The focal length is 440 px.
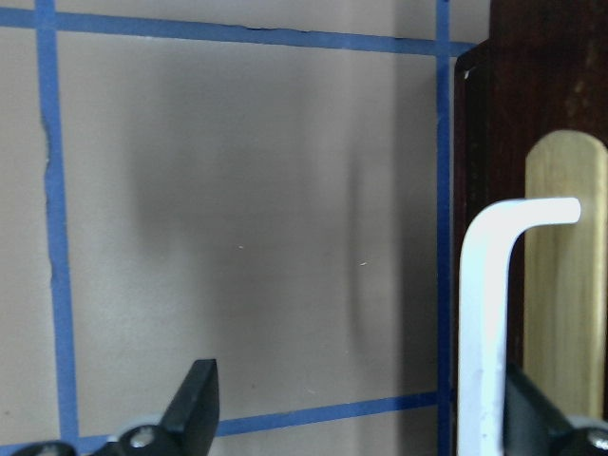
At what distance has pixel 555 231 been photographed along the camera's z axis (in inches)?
6.19

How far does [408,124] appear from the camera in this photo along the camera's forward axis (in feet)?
0.974

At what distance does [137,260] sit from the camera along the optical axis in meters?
0.260

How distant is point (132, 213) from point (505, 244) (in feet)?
0.669

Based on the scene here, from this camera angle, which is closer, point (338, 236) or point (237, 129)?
point (237, 129)

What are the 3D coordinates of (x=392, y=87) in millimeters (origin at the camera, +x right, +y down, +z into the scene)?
(53, -92, 292)

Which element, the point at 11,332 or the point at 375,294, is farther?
the point at 375,294

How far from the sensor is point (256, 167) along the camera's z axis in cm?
27.3

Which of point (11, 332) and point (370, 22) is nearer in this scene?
point (11, 332)

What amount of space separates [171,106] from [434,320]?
8.75 inches

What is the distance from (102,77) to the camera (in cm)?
24.7

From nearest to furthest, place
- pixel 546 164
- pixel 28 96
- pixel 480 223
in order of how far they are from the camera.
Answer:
pixel 480 223 → pixel 546 164 → pixel 28 96

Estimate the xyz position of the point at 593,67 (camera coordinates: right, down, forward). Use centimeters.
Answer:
(10.7, -6.1, 16.8)

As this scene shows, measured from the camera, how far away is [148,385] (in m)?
0.267

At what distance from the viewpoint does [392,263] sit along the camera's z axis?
301 mm

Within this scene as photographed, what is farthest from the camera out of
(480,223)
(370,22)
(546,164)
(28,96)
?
(370,22)

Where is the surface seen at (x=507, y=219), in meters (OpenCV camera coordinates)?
(0.060, -0.002, 0.136)

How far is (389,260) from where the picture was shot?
0.301 m

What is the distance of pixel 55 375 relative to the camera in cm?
25.4

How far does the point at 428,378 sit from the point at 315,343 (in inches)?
3.50

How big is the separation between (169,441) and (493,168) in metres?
0.185

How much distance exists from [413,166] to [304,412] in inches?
7.06

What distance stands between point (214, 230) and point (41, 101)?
11.6cm
